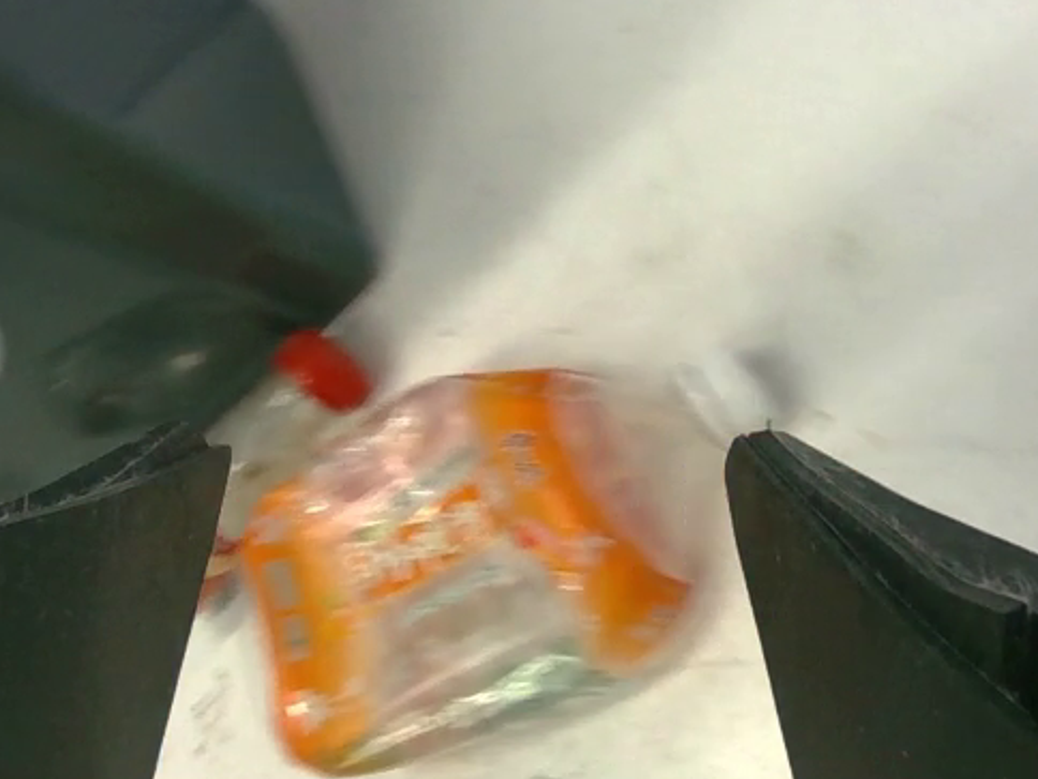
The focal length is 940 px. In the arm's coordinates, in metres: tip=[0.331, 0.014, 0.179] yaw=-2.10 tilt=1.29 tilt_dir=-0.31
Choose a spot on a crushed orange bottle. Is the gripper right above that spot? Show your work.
Crushed orange bottle: pixel (468, 556)
Going straight down, the gripper lands at: (822, 546)
Offset right in the image ≈ -0.098 m
Offset up in the image ≈ -0.001 m
Image right, in the arm's axes = (cos(yaw), sin(yaw)) = (cos(-2.10), sin(-2.10)) = (-0.505, -0.863)
Image up, in the arm's axes = (-sin(yaw), cos(yaw)) = (0.863, -0.505)
Move = offset right × image right + offset up × image up = -0.098 × (-0.505, -0.863) + (-0.001) × (0.863, -0.505) = (0.049, 0.085) m
New position = tip + move = (0.331, 0.014) + (0.049, 0.085) = (0.380, 0.099) m
Length of the move = √(0.049² + 0.085²) = 0.098 m
Lined up (within 0.02 m)? 0.098 ≥ 0.02, so no
